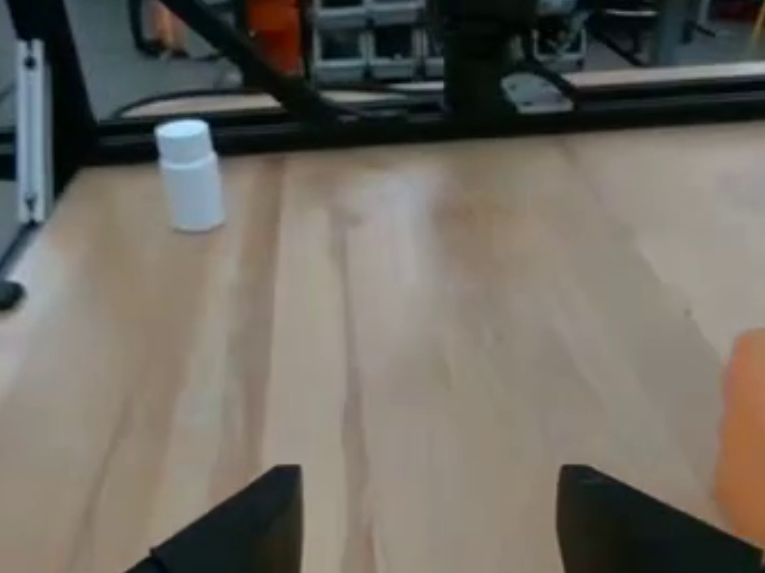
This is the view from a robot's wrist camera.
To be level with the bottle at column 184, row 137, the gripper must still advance 16 inches.
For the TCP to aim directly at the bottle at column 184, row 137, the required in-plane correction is 5 inches to the left and 1 inch up.
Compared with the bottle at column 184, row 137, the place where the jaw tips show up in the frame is lower.
